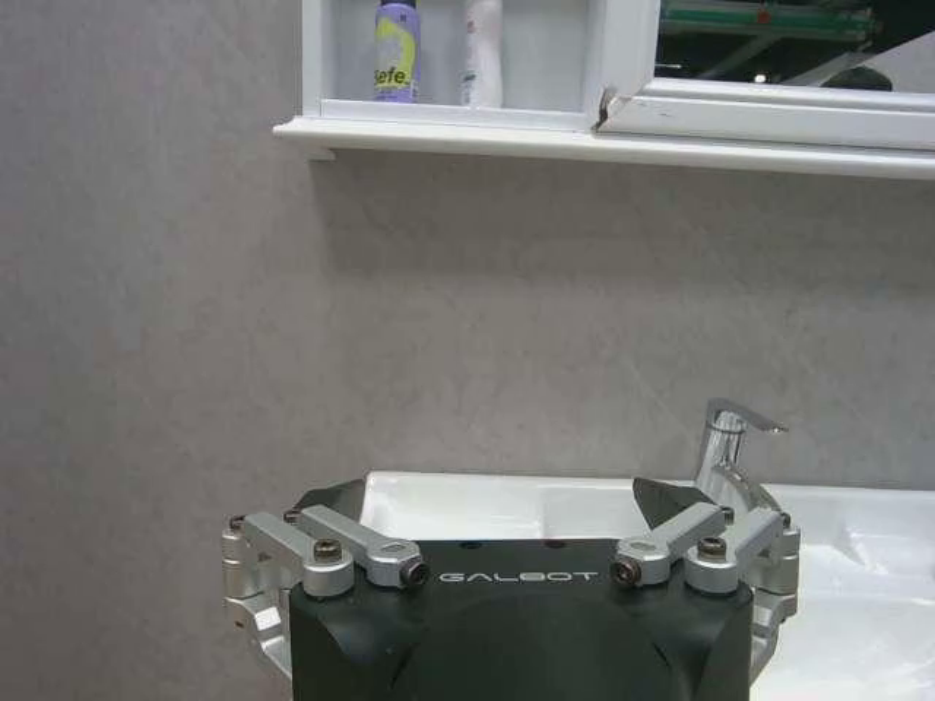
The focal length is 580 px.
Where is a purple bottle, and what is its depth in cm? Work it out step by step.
Pixel: (398, 73)
Edge pixels: (377, 51), (420, 51)
Span in pixels = 420 - 377 = 43 px
Physical span ~ 4.1 cm
Depth = focal length * physical span / span in pixels = 580 * 4.1 / 43 = 55.3 cm
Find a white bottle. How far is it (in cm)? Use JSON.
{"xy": [482, 86], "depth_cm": 57.5}
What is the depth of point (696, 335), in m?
0.687
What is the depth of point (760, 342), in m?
0.691
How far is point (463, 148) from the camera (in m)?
0.534
